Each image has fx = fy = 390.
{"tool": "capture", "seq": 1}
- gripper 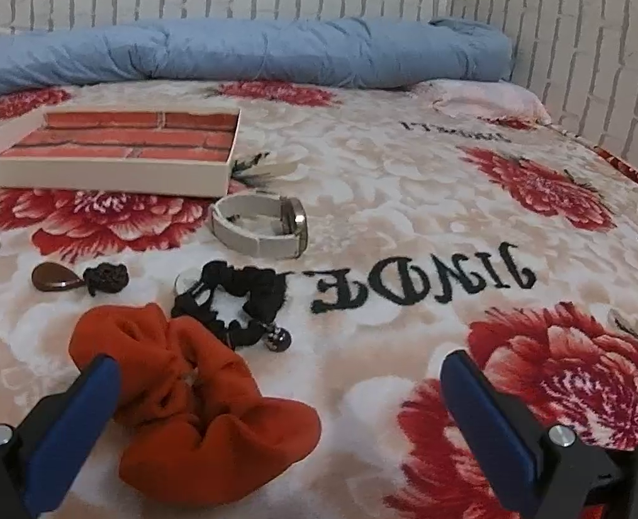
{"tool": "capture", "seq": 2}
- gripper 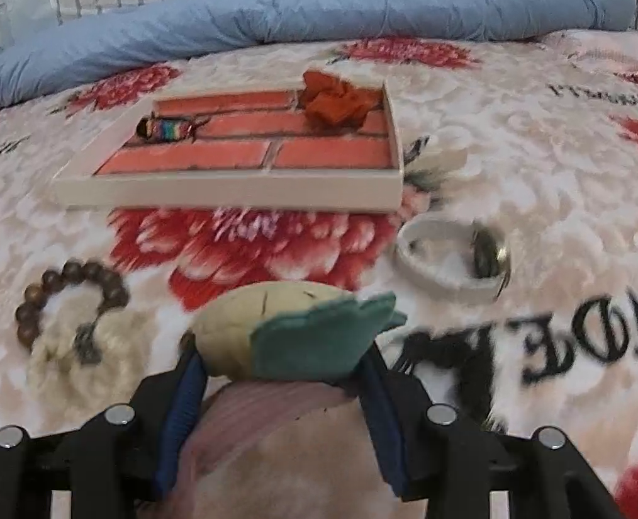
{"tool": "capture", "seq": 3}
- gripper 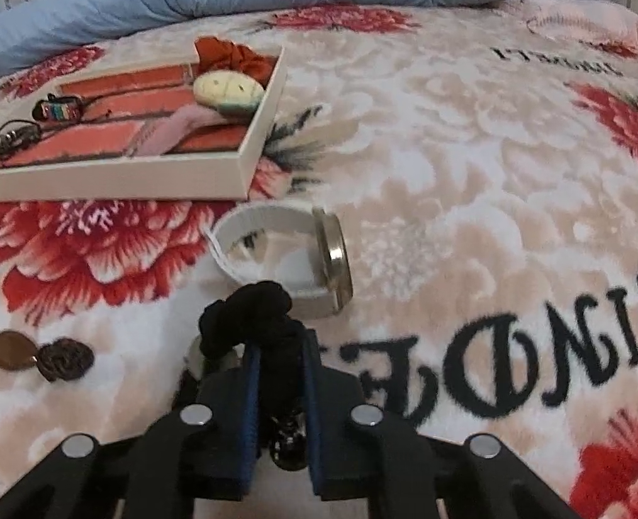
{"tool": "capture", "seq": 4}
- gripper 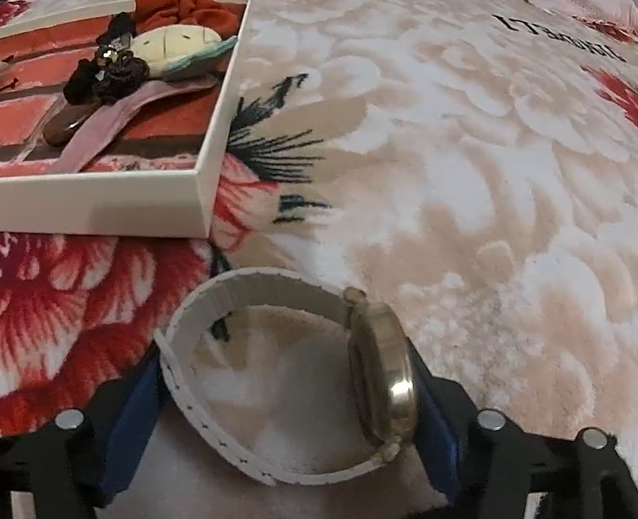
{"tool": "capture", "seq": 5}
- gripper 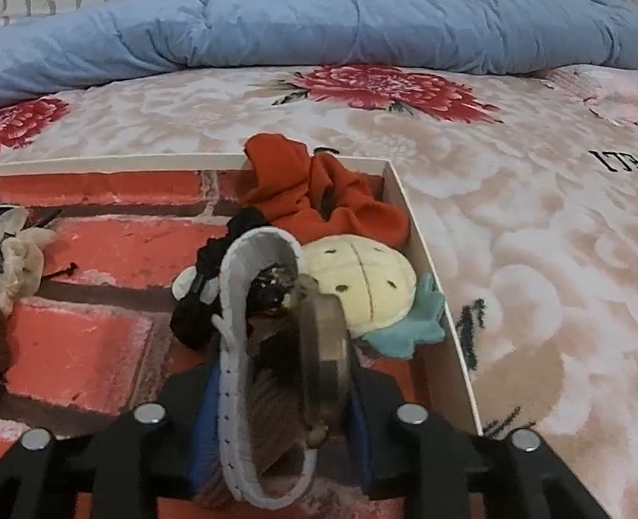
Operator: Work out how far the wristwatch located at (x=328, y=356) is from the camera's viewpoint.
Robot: 9.5 cm
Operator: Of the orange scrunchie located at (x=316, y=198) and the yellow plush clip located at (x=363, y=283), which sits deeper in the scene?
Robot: the orange scrunchie
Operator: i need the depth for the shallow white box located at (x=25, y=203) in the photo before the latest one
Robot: 12.0 cm
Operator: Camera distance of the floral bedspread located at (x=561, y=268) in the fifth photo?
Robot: 21.0 cm
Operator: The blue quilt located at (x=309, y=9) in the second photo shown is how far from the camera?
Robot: 71.6 cm
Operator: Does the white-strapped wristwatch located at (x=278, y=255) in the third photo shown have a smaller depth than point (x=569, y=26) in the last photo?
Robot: yes
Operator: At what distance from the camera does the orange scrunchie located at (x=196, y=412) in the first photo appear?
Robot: 13.4 cm
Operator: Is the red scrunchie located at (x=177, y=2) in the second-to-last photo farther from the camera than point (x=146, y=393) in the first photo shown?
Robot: yes
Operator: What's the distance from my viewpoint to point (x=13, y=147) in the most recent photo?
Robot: 34.9 cm
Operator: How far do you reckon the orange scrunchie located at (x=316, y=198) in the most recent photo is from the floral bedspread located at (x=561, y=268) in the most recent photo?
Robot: 16.0 cm
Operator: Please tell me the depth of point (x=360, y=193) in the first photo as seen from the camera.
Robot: 39.1 cm
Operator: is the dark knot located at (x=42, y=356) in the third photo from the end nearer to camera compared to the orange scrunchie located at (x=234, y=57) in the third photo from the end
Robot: yes
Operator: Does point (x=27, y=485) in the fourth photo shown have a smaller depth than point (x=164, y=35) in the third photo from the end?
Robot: yes
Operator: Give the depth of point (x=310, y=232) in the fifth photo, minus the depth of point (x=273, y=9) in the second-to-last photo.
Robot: -12.6 cm
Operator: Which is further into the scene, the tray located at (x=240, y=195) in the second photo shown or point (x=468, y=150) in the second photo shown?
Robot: point (x=468, y=150) in the second photo shown
